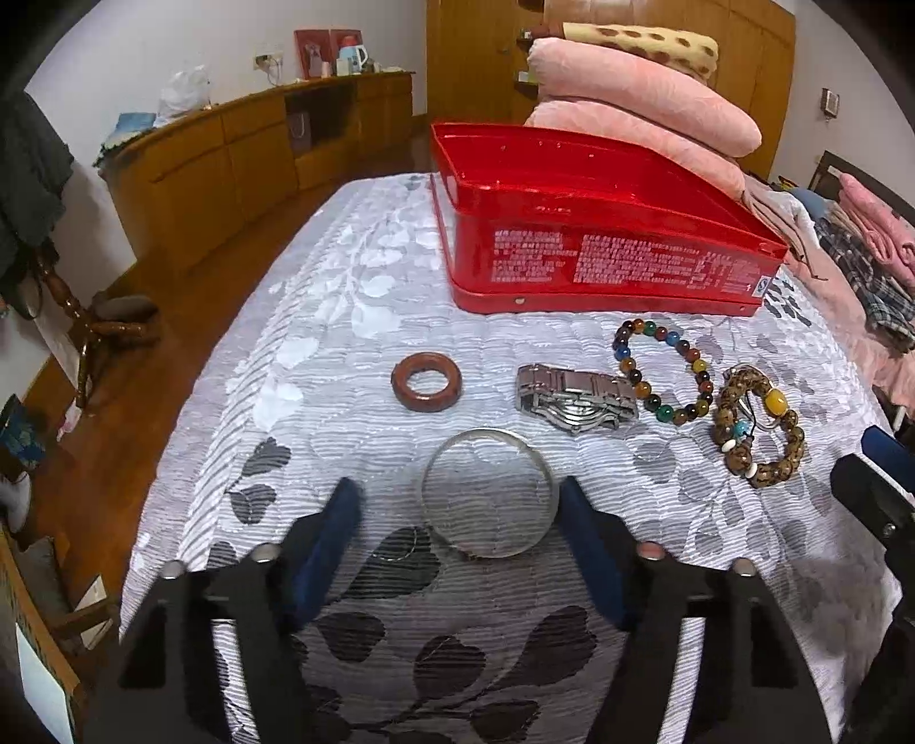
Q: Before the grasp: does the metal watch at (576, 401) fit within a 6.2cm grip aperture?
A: yep
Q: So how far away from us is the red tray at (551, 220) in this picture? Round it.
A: The red tray at (551, 220) sits 14cm from the camera.
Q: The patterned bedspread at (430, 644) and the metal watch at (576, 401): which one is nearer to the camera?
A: Of the patterned bedspread at (430, 644) and the metal watch at (576, 401), the camera is closer to the patterned bedspread.
